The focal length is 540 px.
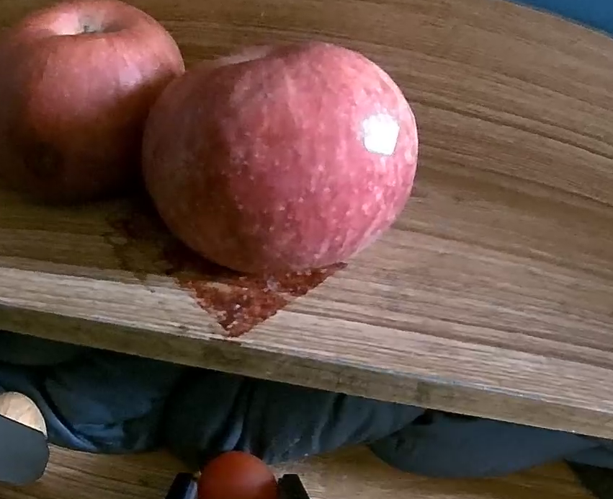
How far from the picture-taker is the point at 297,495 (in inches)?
4.47

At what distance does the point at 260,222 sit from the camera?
0.391 ft

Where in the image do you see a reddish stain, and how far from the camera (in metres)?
(253, 295), 0.139 metres

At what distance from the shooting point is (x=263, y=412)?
153 millimetres

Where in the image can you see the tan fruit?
(12,414)

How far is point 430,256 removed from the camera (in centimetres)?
15.9

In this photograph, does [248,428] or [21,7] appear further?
[21,7]

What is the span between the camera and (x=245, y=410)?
0.507 ft

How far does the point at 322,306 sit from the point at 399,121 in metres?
0.05

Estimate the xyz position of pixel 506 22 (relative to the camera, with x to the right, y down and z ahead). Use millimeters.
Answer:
(71, -82, 170)

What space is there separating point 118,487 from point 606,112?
222 mm

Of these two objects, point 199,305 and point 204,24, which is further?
point 204,24

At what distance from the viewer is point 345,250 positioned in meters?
0.13

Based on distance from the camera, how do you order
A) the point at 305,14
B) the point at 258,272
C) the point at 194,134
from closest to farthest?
the point at 194,134, the point at 258,272, the point at 305,14

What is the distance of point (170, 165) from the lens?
12.3 centimetres

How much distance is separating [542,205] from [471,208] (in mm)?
33

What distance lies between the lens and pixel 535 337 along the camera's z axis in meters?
0.14

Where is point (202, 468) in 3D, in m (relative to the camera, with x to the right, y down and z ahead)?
(-0.033, 0.071, 0.162)

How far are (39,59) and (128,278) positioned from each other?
6.9 cm
